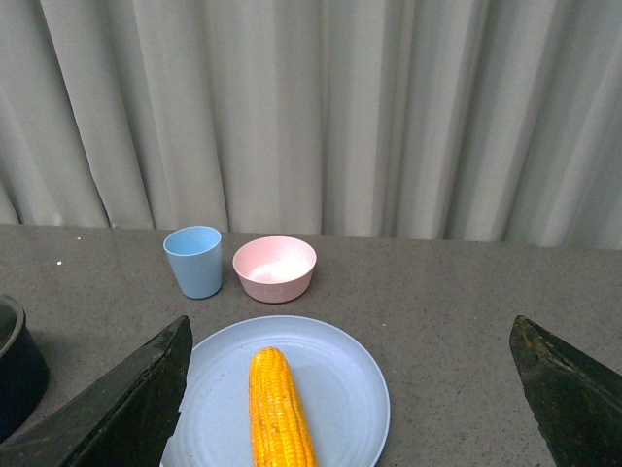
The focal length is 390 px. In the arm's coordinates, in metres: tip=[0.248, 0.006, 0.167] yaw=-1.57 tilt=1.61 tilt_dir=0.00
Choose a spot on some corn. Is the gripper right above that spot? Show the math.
Corn: pixel (280, 410)
Going straight down, the gripper lands: below the image
Gap right in the image ~ -0.042 m
Gap up in the image ~ 0.154 m
Image right, in the arm's axes = (cos(yaw), sin(yaw)) = (cos(-1.57), sin(-1.57)) = (0.001, -1.000)
Image up, in the arm's axes = (-sin(yaw), cos(yaw)) = (1.000, 0.001)
Move = gap right * image right + gap up * image up = -0.042 * (0.001, -1.000) + 0.154 * (1.000, 0.001) = (0.154, 0.042) m
New position = tip + move = (0.248, 0.006) + (0.154, 0.042) = (0.402, 0.048) m
Length of the move = sqrt(0.154**2 + 0.042**2) = 0.160 m
Lined up (within 0.02 m)? 0.160 >= 0.02, so no
